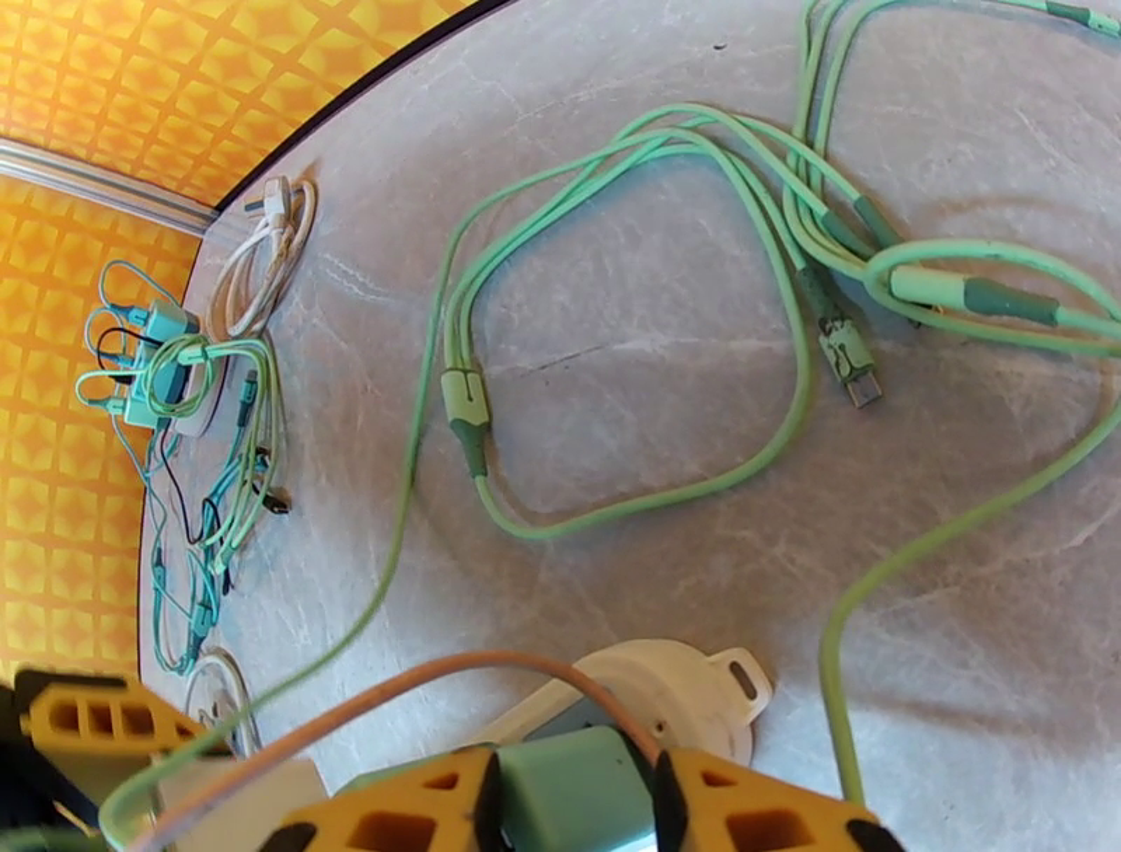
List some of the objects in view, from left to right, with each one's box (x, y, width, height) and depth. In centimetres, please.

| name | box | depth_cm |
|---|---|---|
| green charging cable | [101, 0, 1020, 849] | 14.1 |
| white plastic device | [154, 757, 174, 95] | 10.3 |
| white plastic device | [172, 359, 55, 78] | 40.0 |
| white power cable | [184, 647, 78, 111] | 29.8 |
| white power cable | [205, 177, 112, 165] | 36.0 |
| teal cable | [457, 129, 354, 412] | 15.8 |
| white plastic device | [471, 639, 302, 126] | 12.3 |

